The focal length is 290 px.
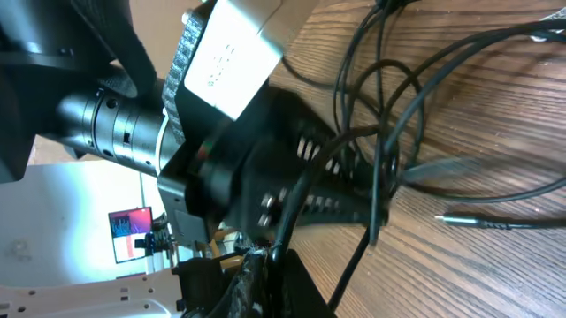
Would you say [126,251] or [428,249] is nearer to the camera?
[428,249]

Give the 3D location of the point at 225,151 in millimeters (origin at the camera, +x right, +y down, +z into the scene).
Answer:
(-25, -3, 132)

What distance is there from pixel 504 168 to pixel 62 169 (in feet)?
15.02

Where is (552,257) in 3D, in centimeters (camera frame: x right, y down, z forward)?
(14.3, 5.3, 15.0)

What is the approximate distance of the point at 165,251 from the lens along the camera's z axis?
9.350 feet

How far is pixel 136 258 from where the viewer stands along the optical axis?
3.27 m

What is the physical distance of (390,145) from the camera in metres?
0.19

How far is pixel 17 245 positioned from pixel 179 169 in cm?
508.9

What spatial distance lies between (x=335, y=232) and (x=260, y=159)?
0.722 ft

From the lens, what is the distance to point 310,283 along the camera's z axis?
7.0 centimetres

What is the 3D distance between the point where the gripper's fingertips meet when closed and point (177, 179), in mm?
56

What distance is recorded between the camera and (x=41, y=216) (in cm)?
372.7

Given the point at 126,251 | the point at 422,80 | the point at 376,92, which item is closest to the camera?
the point at 422,80

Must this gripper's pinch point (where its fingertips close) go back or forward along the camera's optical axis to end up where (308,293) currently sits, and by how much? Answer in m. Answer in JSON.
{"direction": "back", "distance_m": 0.030}

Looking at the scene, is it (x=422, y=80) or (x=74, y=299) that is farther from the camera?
(x=74, y=299)

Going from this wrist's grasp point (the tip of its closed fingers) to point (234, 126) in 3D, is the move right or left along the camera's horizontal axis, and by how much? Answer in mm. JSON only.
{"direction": "left", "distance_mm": 22}

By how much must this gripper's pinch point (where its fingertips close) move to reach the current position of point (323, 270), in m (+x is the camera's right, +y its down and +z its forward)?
(0.053, 0.105, 0.259)

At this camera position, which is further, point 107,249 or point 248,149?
point 107,249

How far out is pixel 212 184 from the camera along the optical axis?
13.0 cm

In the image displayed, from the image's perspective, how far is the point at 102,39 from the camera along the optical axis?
0.14m

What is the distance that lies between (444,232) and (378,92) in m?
0.12

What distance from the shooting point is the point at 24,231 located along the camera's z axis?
12.184 feet

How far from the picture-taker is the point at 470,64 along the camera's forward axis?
17.8 centimetres

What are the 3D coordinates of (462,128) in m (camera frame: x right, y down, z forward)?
(0.119, -0.019, 0.186)

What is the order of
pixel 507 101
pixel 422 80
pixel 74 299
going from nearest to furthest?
pixel 507 101
pixel 422 80
pixel 74 299

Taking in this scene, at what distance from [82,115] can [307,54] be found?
256 millimetres
